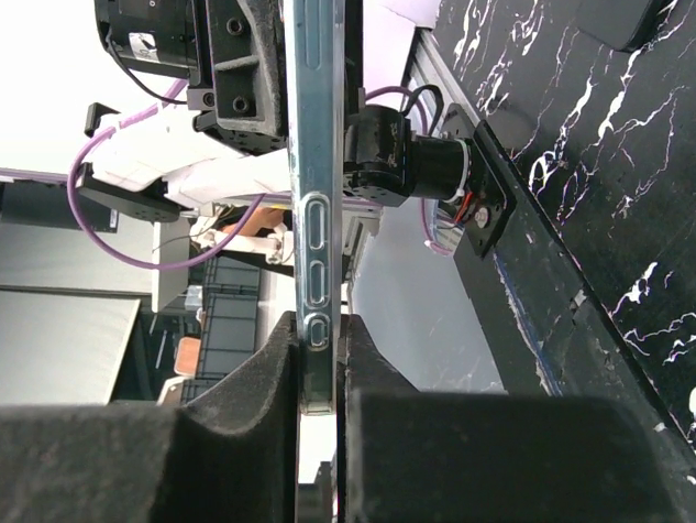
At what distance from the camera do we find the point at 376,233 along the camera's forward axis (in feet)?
2.824

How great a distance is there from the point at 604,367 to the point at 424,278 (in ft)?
1.065

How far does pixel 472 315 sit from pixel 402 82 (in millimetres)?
462

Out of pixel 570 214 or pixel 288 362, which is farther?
pixel 570 214

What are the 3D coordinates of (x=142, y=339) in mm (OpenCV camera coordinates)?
(-1326, 503, 3061)

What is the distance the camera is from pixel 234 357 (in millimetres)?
2564

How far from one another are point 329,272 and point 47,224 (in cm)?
102.3

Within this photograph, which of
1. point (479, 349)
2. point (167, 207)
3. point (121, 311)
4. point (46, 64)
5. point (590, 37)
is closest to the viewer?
point (590, 37)

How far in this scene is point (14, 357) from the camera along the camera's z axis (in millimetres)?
2829

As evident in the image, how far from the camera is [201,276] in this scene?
2.901m

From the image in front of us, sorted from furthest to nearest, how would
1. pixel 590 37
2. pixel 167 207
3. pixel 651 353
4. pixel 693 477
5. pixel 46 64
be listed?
pixel 46 64 → pixel 167 207 → pixel 590 37 → pixel 651 353 → pixel 693 477

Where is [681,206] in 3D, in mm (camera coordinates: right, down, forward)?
(169, -28, 239)

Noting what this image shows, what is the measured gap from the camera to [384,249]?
80.7cm

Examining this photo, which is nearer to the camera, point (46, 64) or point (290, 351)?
point (290, 351)

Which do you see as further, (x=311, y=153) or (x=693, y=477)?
(x=693, y=477)

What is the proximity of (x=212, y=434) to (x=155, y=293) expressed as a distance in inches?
41.55

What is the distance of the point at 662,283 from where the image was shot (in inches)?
9.71

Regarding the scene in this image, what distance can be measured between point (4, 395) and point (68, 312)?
597 millimetres

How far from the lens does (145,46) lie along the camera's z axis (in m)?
0.264

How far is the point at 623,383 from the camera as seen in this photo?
0.881ft

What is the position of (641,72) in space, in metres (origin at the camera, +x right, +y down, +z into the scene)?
(0.170, -0.109, 0.273)

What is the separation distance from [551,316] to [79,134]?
0.716 metres

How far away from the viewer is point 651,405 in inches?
9.81
